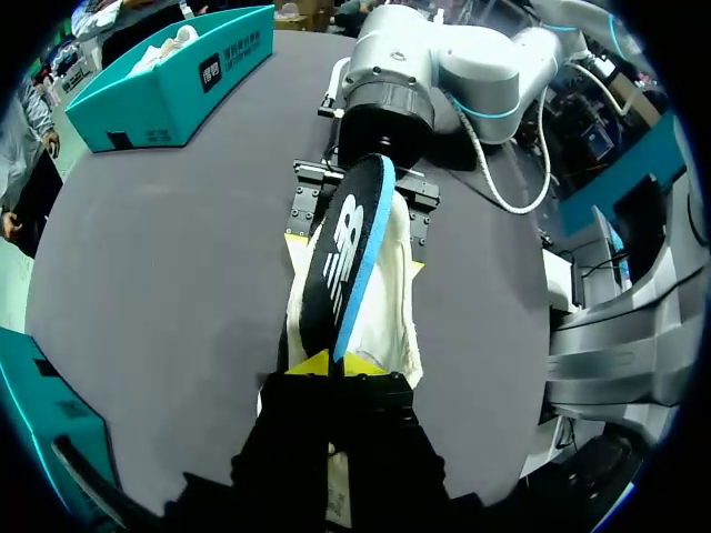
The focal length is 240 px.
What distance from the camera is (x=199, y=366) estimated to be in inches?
7.09

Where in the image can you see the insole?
[346, 253]

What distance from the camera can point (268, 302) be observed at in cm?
21.4

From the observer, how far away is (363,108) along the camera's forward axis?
124 mm

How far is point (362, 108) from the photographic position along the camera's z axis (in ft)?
0.407

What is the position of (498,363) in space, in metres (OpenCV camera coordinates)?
(0.192, 0.125, 0.236)

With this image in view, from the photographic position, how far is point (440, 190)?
0.300 meters

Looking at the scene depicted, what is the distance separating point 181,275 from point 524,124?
2.994 metres

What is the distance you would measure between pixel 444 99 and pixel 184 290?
1.992ft

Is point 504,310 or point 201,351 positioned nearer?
point 201,351

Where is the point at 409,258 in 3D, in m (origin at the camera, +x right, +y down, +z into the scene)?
(0.041, -0.005, 0.154)

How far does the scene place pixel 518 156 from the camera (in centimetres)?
172.1

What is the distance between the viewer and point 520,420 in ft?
0.702

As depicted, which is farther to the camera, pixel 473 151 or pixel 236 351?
pixel 473 151

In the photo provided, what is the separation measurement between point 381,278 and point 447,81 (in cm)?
26.0

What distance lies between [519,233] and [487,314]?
170 millimetres

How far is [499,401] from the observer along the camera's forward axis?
0.720ft

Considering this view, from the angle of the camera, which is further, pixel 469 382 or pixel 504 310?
pixel 504 310
